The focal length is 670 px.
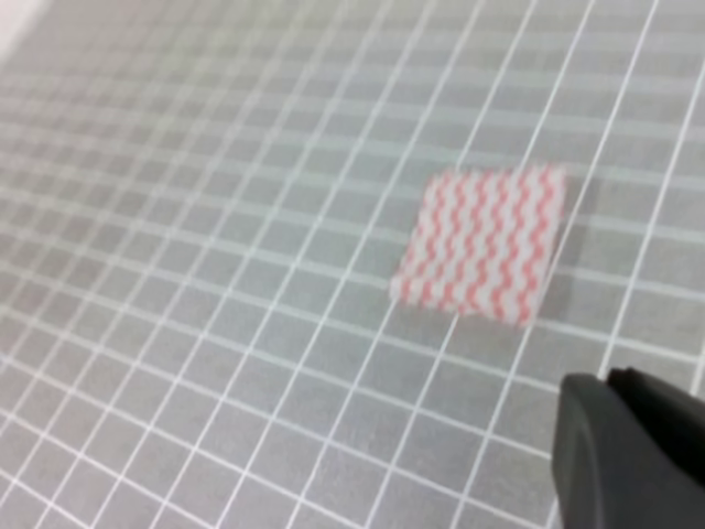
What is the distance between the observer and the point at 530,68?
49.9 centimetres

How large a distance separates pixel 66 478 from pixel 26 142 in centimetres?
40.7

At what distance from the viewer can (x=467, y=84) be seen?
518mm

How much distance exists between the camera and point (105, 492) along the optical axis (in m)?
0.470

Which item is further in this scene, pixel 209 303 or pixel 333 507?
pixel 209 303

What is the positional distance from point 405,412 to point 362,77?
29.9 centimetres

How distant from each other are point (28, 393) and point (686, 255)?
0.490 metres

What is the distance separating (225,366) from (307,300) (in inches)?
3.00

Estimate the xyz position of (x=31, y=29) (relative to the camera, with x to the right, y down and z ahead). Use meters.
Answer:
(-0.392, -0.323, 0.856)

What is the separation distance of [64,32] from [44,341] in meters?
0.435

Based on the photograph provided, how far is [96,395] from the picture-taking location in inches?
20.37

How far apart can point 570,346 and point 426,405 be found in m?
0.090

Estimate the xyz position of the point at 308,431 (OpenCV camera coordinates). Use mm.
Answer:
(-20, 95, 431)

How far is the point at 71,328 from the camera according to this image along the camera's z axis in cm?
56.4

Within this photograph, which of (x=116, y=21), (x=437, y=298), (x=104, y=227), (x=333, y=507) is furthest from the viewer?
(x=116, y=21)

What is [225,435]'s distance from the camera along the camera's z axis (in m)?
0.455

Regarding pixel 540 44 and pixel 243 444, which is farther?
pixel 540 44

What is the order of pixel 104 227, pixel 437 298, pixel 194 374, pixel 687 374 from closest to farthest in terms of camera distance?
pixel 687 374
pixel 437 298
pixel 194 374
pixel 104 227

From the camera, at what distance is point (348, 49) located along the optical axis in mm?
592

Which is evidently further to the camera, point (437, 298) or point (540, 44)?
point (540, 44)

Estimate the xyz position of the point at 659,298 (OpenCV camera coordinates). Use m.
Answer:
(0.180, 0.008, 0.383)

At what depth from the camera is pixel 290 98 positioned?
0.595m

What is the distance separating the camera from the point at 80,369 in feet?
1.764
